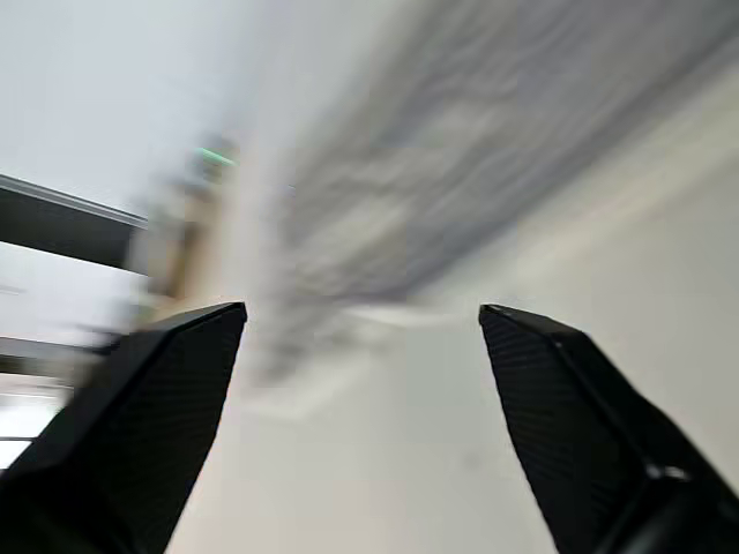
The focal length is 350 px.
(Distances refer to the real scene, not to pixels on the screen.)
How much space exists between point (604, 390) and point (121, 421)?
7.5cm

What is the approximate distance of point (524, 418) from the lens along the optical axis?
0.258ft

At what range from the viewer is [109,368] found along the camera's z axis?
60 millimetres

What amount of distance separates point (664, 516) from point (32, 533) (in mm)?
81

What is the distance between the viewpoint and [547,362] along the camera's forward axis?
67 mm

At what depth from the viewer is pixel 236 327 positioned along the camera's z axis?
0.316ft

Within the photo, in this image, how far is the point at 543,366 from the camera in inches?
2.71

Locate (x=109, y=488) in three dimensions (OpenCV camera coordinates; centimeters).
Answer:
(-3.8, 2.8, 5.0)

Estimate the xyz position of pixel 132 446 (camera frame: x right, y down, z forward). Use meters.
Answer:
(-0.037, 0.024, 0.055)

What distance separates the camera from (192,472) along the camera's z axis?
0.071 metres

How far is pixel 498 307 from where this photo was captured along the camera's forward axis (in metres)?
0.098

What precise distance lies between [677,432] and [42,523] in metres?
0.086

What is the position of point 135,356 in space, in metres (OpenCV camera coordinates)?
(-0.042, 0.011, 0.062)

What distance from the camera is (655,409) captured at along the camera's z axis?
0.177 ft

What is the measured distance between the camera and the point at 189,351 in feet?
0.235
